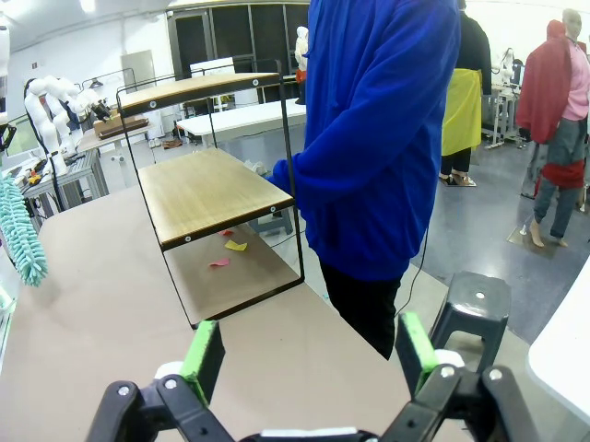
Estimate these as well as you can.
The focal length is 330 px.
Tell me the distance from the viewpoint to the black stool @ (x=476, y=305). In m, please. roughly 1.032 metres
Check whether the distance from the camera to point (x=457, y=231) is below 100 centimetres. nope
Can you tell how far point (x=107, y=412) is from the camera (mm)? roughly 77 millimetres
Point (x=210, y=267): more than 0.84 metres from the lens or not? nope
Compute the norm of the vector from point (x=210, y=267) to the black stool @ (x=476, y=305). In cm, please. roughly 91.7 centimetres
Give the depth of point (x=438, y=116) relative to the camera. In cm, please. roughly 51.0 centimetres
